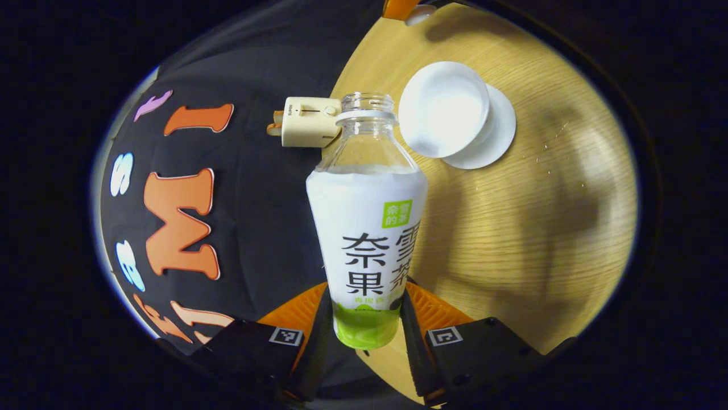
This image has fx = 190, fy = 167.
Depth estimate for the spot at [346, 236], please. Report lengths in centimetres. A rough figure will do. About 8 centimetres.
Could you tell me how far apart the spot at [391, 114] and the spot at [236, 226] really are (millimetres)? My estimate is 531 millimetres.
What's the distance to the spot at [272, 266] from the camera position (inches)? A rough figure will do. That's 18 inches.
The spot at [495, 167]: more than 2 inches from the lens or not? yes
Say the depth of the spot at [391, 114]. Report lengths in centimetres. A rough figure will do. Close to 8 centimetres.
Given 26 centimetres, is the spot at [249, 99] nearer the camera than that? no
